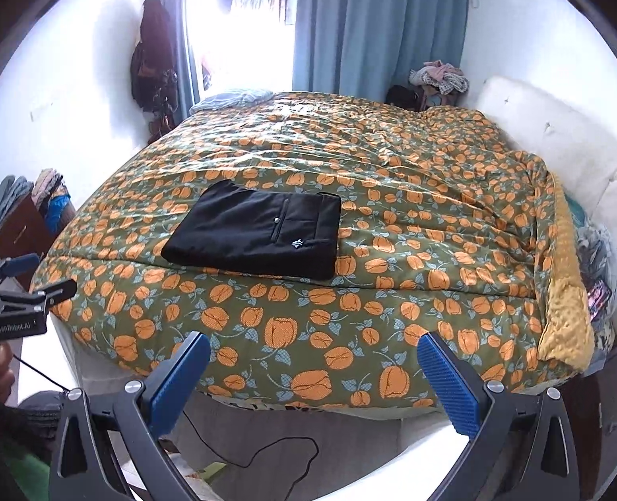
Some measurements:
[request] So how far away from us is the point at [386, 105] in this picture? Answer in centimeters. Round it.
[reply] The point at [386, 105] sits about 145cm away.
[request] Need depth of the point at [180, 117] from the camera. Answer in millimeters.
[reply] It's roughly 2266mm from the lens.
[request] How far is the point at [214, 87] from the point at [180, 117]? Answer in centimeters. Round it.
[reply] Straight line: 83cm.
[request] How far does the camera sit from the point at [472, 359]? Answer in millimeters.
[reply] It's about 306mm away.
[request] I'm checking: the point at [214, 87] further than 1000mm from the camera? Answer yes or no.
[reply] Yes.
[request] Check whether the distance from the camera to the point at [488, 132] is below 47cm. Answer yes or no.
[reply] No.
